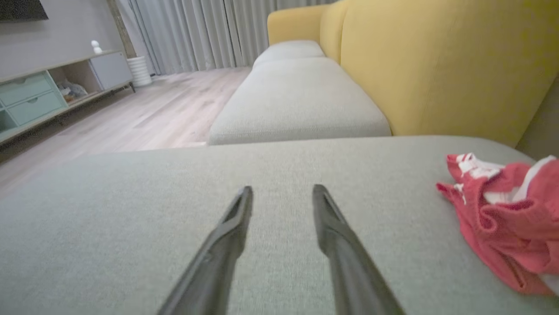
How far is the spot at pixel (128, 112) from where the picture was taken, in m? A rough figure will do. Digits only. 2.04
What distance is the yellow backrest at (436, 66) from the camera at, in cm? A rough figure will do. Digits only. 47
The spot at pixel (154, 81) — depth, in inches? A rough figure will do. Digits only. 124
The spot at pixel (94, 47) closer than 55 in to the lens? no
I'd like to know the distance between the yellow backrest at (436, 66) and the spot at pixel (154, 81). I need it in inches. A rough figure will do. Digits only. 144
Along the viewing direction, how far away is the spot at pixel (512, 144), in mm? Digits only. 538
